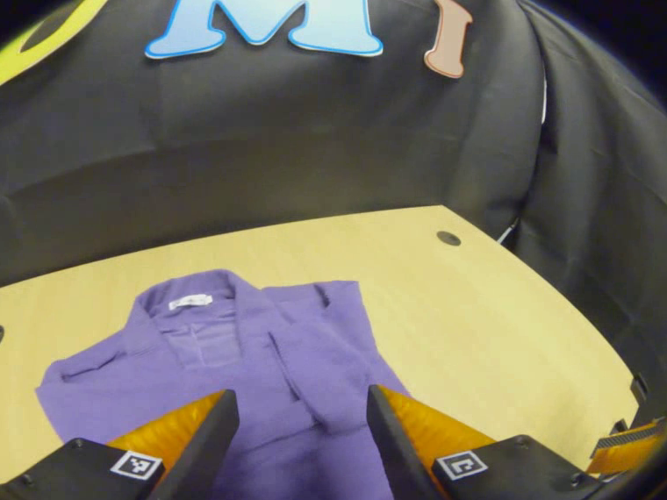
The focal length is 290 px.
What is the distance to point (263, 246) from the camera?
448 mm

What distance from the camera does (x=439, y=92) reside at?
48.8 centimetres

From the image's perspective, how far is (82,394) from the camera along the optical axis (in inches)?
5.94

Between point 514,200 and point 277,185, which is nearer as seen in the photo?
point 277,185

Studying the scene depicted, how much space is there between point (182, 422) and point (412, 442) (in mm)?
97

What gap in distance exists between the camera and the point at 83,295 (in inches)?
11.18

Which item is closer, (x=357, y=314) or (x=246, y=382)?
(x=246, y=382)

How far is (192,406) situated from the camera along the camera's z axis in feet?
0.335

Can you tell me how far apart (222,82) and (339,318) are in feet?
1.317

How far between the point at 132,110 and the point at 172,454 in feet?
1.406

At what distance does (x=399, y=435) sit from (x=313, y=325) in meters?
0.228

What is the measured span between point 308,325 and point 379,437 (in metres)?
0.210

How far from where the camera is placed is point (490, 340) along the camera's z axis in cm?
32.4

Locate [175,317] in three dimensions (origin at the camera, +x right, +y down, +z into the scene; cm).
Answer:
(-17.4, 8.2, 26.5)

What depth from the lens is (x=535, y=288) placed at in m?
0.454

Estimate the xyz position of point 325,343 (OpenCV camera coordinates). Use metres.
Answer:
(-0.008, 0.112, 0.283)

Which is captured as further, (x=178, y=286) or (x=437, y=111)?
(x=437, y=111)

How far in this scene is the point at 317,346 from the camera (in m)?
0.276

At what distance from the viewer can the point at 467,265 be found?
0.483m

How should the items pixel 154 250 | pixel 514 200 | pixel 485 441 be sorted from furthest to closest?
pixel 514 200, pixel 154 250, pixel 485 441

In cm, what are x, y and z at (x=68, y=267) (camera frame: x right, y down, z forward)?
(-46.9, 1.6, 33.1)

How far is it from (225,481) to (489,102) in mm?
850

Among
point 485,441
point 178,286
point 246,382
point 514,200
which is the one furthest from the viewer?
point 514,200
